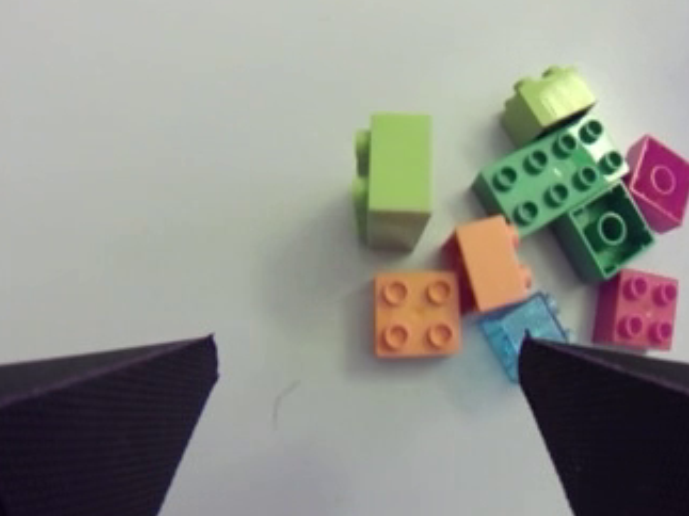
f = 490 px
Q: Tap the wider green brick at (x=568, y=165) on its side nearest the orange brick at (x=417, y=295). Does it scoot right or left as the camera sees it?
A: Right.
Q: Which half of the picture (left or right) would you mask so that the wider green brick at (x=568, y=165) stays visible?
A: Left.
